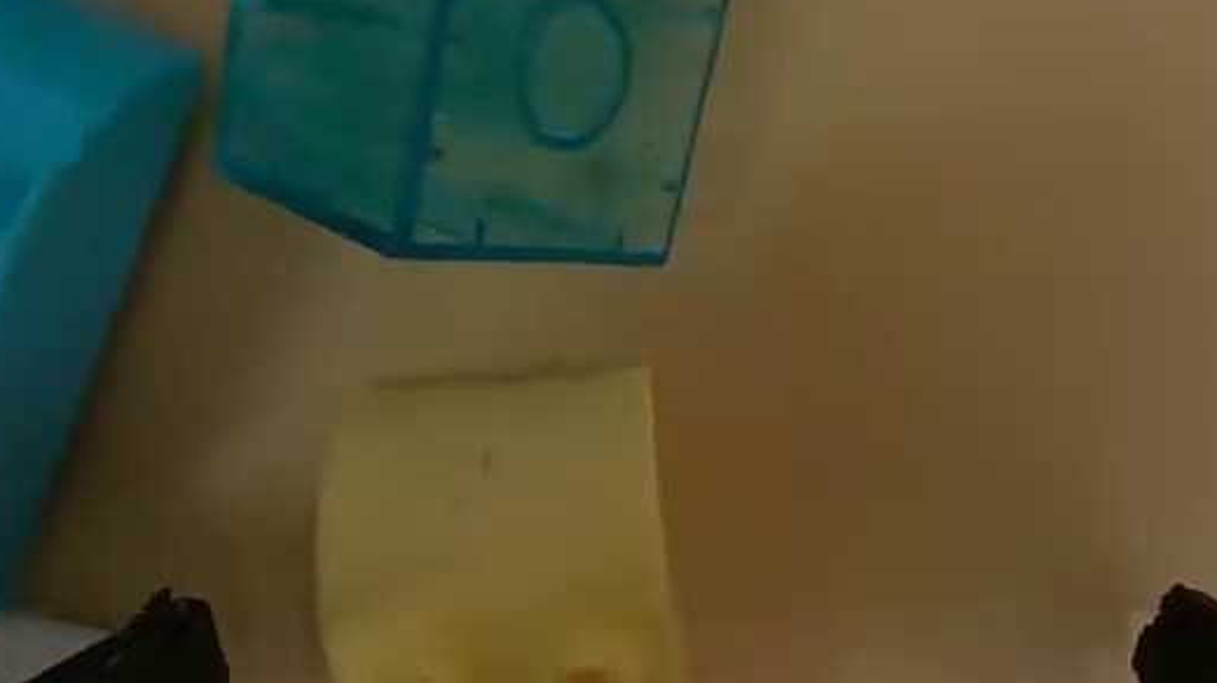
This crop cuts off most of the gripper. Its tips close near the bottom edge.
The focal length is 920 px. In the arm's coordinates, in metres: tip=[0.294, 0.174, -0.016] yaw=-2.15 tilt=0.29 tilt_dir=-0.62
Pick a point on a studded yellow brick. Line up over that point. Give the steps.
Studded yellow brick: pixel (497, 534)
Where the gripper would land: (665, 651)
Gap right in the image ≈ -0.017 m
Gap up in the image ≈ 0.013 m
Image right, in the arm's axes = (cos(yaw), sin(yaw)) = (cos(-2.15), sin(-2.15)) = (-0.547, -0.837)
Image up, in the arm's axes = (-sin(yaw), cos(yaw)) = (0.837, -0.547)
Move = gap right · image right + gap up · image up = -0.017 · (-0.547, -0.837) + 0.013 · (0.837, -0.547) = (0.020, 0.007) m
New position = tip + move = (0.294, 0.174) + (0.020, 0.007) = (0.314, 0.181) m
Length of the move = √(0.020² + 0.007²) = 0.021 m
Already lined up (within 0.02 m)? 0.021 ≥ 0.02, so no
